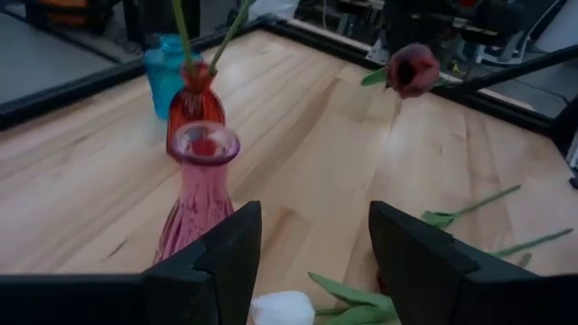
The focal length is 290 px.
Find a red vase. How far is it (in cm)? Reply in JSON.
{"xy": [195, 103], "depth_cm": 29.7}
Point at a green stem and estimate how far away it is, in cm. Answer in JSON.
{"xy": [211, 69], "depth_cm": 28.9}
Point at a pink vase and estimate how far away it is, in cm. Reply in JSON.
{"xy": [205, 143], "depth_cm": 15.3}
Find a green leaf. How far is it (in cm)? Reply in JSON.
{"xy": [352, 296], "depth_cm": 24.3}
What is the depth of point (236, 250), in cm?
7.0
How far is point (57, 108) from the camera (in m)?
0.361
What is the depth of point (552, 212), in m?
0.427
